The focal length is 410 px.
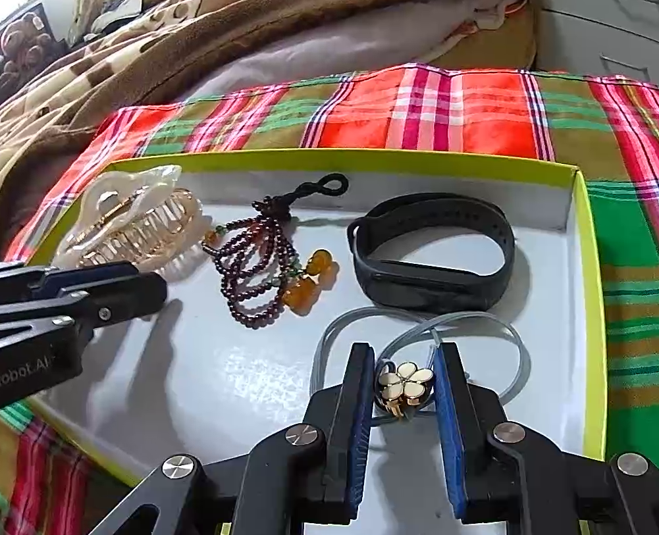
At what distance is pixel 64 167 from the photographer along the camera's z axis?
0.424 m

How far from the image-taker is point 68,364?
0.103m

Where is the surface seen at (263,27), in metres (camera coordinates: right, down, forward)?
(-0.101, -0.318, 0.473)

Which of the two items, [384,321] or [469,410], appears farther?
[384,321]

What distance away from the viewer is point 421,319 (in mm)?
146

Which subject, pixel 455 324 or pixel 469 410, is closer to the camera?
pixel 469 410

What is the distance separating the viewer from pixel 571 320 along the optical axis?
0.127 m

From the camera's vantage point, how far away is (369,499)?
11.2 centimetres

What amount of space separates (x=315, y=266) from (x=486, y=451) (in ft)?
0.364

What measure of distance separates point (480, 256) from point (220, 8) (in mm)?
974

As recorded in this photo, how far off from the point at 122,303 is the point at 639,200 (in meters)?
0.244

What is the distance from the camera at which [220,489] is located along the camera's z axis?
69mm

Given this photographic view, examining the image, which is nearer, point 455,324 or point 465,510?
point 465,510

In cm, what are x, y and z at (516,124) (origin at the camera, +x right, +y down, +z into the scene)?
(10.4, -8.2, 20.3)

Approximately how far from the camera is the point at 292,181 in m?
0.196

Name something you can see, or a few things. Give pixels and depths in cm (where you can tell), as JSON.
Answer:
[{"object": "white flower-shaped charm", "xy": [406, 385], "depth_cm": 11.9}, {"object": "black wristband", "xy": [436, 267]}, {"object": "dark bead bracelet", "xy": [251, 260]}]

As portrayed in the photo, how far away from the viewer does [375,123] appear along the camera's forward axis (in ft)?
0.742

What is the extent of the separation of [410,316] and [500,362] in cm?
3.7
